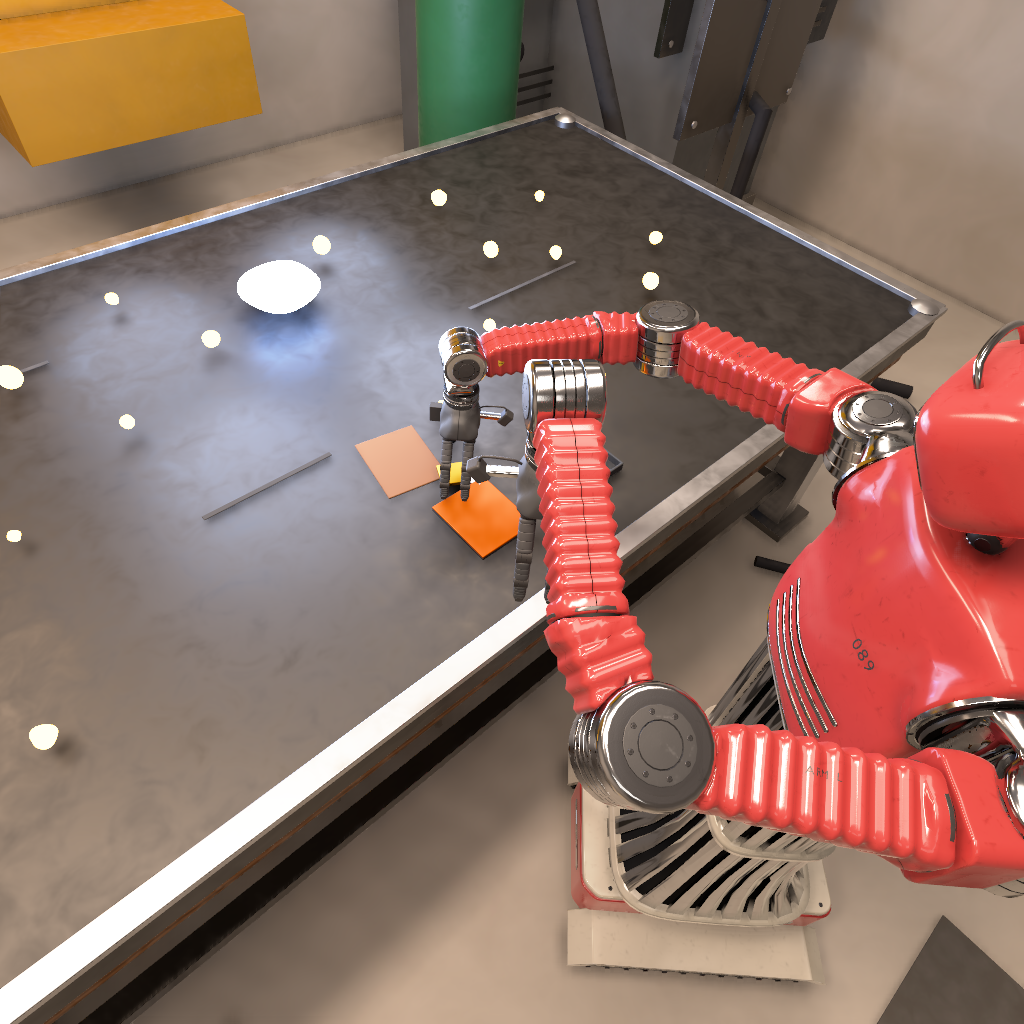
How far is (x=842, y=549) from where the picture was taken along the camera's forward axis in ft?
2.79

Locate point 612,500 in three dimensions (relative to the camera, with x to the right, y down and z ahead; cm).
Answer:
(18.5, -2.1, 128.5)

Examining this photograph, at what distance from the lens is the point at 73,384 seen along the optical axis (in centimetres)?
136.8

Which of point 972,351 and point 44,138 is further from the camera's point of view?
point 972,351

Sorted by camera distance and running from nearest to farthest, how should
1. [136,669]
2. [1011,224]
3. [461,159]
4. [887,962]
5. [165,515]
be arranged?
[136,669], [165,515], [887,962], [461,159], [1011,224]

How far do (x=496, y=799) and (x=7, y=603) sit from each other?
117.0cm

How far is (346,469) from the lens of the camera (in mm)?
1283

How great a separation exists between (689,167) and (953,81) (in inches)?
44.75

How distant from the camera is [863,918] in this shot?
5.440 feet

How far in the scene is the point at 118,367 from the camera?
1.41 metres

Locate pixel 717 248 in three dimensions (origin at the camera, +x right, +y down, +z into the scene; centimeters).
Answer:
(55.5, -71.1, 188.8)

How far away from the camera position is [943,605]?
26.51 inches

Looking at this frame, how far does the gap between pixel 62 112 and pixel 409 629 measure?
8.257 feet

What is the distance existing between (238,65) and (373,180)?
129.2 centimetres

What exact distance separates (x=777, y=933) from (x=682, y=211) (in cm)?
184.0

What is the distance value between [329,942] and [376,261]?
1579 mm

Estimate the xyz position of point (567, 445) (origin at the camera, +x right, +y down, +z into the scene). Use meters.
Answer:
(0.050, -0.060, 0.633)

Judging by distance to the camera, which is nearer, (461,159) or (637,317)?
(637,317)

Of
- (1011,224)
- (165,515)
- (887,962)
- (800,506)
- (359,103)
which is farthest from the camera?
(359,103)

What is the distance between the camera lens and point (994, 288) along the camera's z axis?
3296mm

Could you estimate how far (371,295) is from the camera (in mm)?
1630

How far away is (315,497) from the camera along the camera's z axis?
123.6 cm
